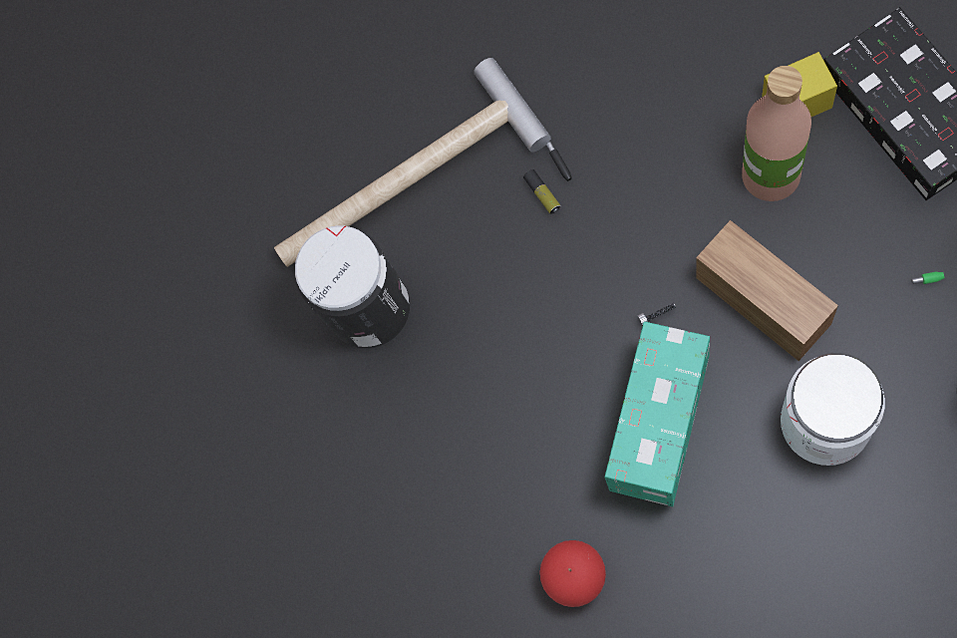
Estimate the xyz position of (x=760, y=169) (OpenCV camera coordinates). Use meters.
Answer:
(0.276, -0.146, 1.446)

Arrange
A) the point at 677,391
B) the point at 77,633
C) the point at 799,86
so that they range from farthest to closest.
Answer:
the point at 77,633 > the point at 677,391 > the point at 799,86

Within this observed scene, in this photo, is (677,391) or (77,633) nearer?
(677,391)

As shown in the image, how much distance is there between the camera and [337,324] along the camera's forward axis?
144.6 centimetres

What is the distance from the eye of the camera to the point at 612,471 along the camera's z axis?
1379mm

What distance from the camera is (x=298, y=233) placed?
1.557m

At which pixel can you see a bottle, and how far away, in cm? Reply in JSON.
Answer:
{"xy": [777, 138], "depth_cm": 137.2}

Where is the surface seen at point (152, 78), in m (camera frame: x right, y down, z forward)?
(-0.366, -0.270, 1.656)

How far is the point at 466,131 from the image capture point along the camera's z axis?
1559 millimetres

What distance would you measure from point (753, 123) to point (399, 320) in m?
0.405

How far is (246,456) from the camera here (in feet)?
5.004

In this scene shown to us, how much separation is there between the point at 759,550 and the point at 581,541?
0.567 feet

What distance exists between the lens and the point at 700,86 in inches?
61.54

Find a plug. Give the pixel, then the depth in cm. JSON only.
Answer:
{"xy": [559, 161], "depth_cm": 155.3}

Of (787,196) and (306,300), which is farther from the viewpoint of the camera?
(787,196)

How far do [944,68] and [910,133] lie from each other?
0.078m

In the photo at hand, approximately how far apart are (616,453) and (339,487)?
30.0 cm

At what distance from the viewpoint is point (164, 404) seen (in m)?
1.552

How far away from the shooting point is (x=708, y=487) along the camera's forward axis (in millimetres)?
1452
